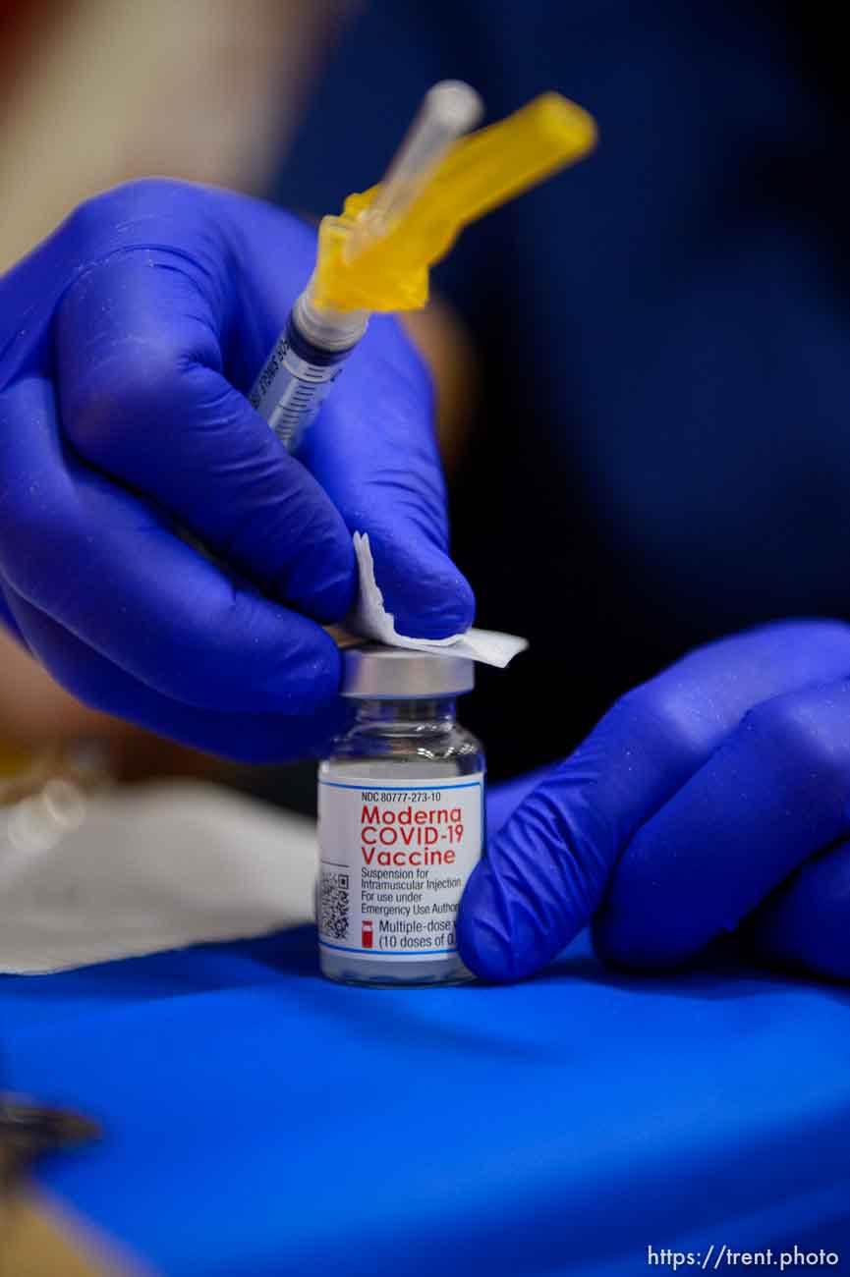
Give me the depth of the glass vaccine vial. (in metres) -> From where the picture was taken, the glass vaccine vial is about 0.288 m away.
Estimate how far from the lens the yellow needle cap at (447, 205) is. (in metres) -> In camera coordinates, the yellow needle cap at (447, 205) has a depth of 0.255 m.
What's the depth of the syringe barrel in this frame, in metres? -> The distance between the lens and the syringe barrel is 0.292 m.
Has the vial aluminum cap at (403, 673) got more than 0.16 m of space between it and the camera? (Y/N) -> Y.
Estimate how far from the lens the spot at pixel (613, 954) is. (in metres) -> The spot at pixel (613, 954) lies at roughly 0.306 m from the camera.
Along the viewing direction, how far away is the spot at pixel (798, 105), in metres? -> The spot at pixel (798, 105) sits 0.393 m from the camera.
Depth estimate for the spot at pixel (691, 748), please. (in metres) -> The estimated depth of the spot at pixel (691, 748) from the camera is 0.304 m.
